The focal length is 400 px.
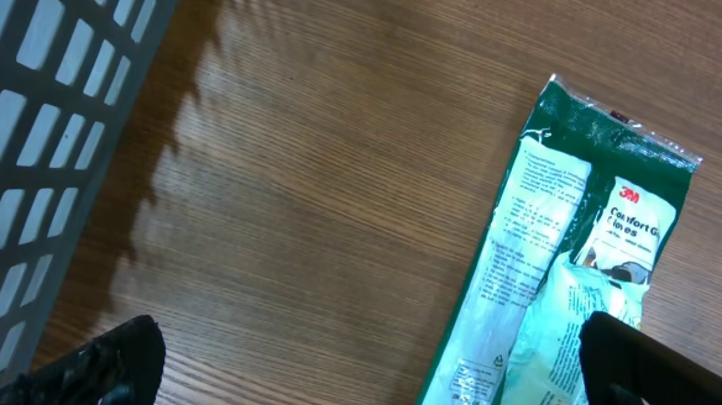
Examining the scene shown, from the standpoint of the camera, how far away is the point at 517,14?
0.283 meters

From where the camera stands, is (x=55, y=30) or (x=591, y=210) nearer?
(x=55, y=30)

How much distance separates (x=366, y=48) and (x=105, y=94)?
0.159m

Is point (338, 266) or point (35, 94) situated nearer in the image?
point (35, 94)

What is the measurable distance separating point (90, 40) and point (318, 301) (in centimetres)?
18.9

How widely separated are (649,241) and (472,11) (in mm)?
206

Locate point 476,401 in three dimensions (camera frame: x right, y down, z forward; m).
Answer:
(0.077, 0.132, 0.264)

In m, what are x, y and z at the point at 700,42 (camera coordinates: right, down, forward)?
(0.262, -0.123, 0.296)

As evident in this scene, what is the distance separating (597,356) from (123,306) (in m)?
0.271

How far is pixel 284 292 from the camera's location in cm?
26.8

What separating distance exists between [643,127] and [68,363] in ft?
1.141

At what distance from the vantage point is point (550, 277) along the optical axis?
0.261 meters

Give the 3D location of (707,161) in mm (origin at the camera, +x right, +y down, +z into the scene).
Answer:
(267, -32, 297)

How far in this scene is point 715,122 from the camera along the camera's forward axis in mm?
298

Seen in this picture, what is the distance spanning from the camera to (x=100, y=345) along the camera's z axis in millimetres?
76

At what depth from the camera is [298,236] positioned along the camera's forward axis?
0.884 ft

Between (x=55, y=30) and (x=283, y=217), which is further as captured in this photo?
(x=283, y=217)

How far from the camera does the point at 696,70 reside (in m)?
0.296

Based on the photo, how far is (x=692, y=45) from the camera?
0.296 meters

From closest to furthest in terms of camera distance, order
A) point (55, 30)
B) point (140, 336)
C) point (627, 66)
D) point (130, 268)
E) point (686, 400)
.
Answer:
point (686, 400) < point (140, 336) < point (55, 30) < point (130, 268) < point (627, 66)

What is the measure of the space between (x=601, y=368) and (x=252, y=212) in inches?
8.83

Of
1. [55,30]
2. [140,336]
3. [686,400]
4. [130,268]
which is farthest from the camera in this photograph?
[130,268]

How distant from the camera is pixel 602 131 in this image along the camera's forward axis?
280mm
